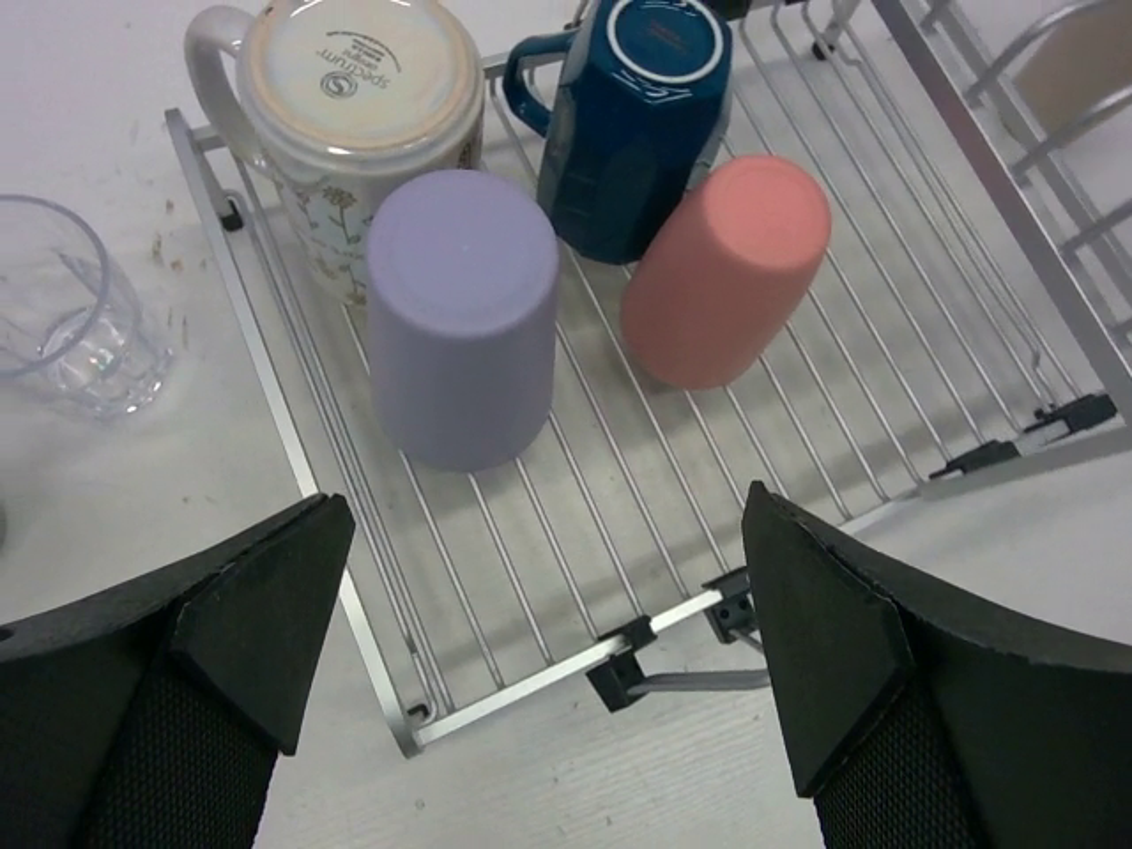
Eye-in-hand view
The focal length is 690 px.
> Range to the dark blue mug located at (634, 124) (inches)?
10.8
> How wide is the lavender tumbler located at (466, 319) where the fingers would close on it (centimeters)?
6.1
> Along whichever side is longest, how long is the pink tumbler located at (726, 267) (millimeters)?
121
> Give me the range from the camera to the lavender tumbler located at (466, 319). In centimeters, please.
20.7
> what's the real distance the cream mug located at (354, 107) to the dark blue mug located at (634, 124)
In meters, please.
0.108
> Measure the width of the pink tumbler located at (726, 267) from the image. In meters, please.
0.065
